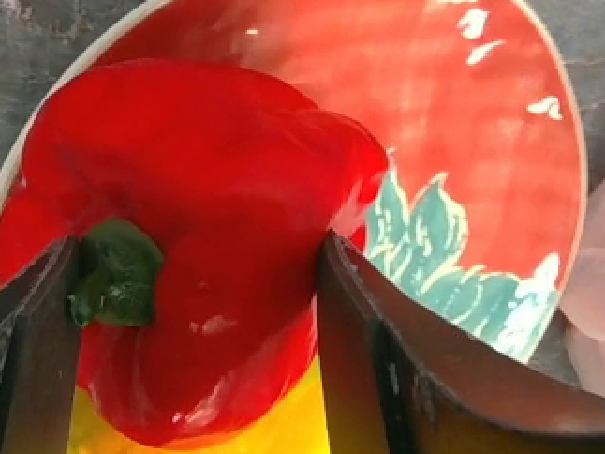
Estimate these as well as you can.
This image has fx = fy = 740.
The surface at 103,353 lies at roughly 14.3 cm from the camera.
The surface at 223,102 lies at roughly 14.4 cm from the camera.
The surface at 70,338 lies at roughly 12.2 cm from the camera.
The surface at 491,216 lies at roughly 28.4 cm from the camera.
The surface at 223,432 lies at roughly 14.5 cm from the camera.
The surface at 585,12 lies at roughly 28.6 cm from the camera.
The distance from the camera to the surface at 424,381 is 8.2 cm.
